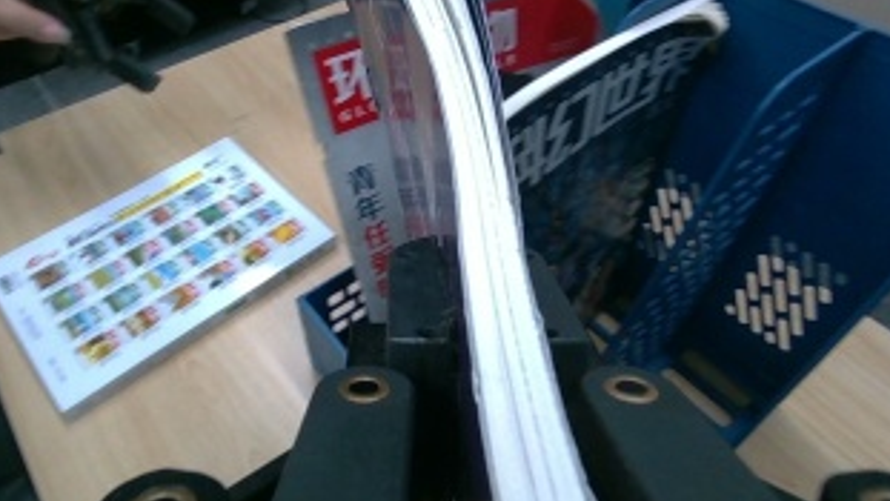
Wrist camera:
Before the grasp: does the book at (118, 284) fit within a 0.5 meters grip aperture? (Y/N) Y
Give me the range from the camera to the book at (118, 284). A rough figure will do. Roughly 53 centimeters from the viewpoint.
